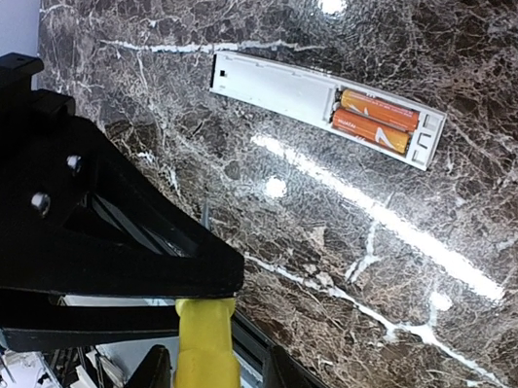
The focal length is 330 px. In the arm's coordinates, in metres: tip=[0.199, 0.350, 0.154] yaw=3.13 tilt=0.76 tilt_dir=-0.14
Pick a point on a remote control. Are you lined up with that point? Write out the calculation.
Remote control: pixel (304, 98)
Spot straight below the gripper: (375, 216)
Error right in the image: about -0.044 m
Error up in the image: about 0.068 m
Image right, in the arm's axes = (cos(yaw), sin(yaw)) = (cos(3.13), sin(3.13)) = (-1.000, 0.012)
Image up, in the arm's axes = (-sin(yaw), cos(yaw)) = (-0.012, -1.000)
Move = error right * image right + error up * image up = -0.044 * (-1.000, 0.012) + 0.068 * (-0.012, -1.000) = (0.043, -0.069) m
Target = tip + move = (0.199, 0.350) + (0.043, -0.069) = (0.242, 0.281) m
Length of the move = sqrt(0.043^2 + (-0.069)^2) = 0.081 m
Lined up (within 0.02 m)? 0.081 >= 0.02, so no
